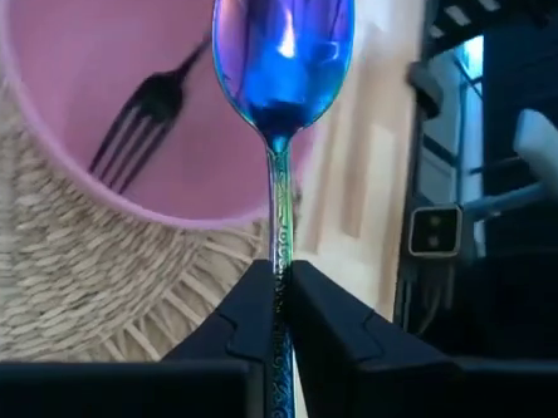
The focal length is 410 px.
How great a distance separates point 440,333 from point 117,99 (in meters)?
0.325

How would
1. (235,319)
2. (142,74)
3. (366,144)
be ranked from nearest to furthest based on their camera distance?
(235,319) → (142,74) → (366,144)

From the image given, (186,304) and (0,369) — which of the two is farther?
(186,304)

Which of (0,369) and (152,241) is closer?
(0,369)

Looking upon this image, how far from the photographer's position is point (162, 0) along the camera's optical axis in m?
0.221

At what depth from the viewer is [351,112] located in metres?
0.364

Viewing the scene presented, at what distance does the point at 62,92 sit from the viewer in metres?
0.200

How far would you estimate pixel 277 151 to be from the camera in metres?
0.111

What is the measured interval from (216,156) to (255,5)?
0.131 meters

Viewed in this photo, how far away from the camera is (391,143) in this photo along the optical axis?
396 millimetres

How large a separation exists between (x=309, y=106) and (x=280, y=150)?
14 millimetres

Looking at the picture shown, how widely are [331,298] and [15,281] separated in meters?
0.171

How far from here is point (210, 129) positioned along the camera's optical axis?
0.777 feet

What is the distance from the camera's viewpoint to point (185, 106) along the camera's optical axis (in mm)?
235

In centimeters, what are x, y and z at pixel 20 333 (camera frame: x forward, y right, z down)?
(18.2, -12.3, 5.9)

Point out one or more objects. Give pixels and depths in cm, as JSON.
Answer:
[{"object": "iridescent blue spoon", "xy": [283, 44], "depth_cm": 10.5}, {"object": "dark fork", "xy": [136, 122], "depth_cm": 22.1}]

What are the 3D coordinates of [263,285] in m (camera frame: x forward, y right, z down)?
(0.088, -0.004, 0.017)

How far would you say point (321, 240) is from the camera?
1.048 ft
